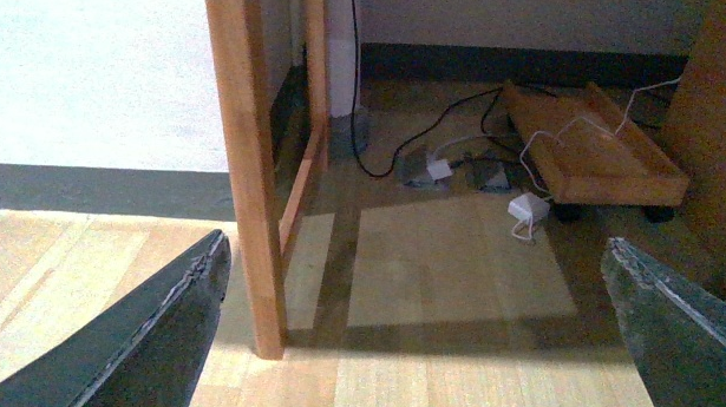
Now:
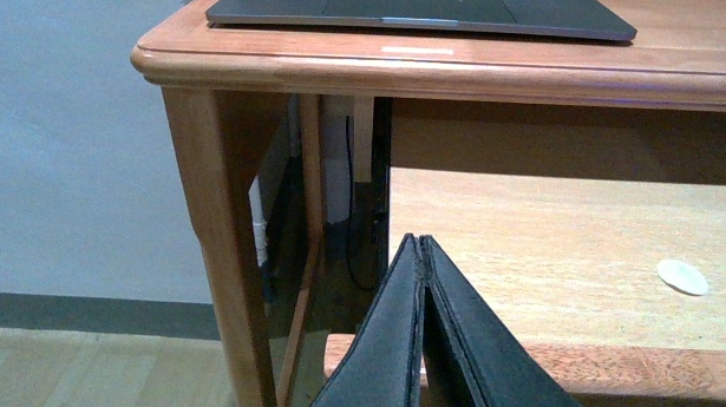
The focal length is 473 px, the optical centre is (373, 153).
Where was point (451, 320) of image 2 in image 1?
on the gripper
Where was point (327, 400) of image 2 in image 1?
on the gripper
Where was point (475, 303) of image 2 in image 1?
on the gripper
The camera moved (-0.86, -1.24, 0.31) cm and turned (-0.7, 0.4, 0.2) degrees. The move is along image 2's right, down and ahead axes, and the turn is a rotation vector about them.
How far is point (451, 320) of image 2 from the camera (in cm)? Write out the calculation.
Match in image 1: it moves with the camera, so can't triangulate
Depth by eye ≈ 7.4 cm
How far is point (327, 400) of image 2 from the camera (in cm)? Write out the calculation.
Match in image 1: it moves with the camera, so can't triangulate
Depth by eye ≈ 5.9 cm
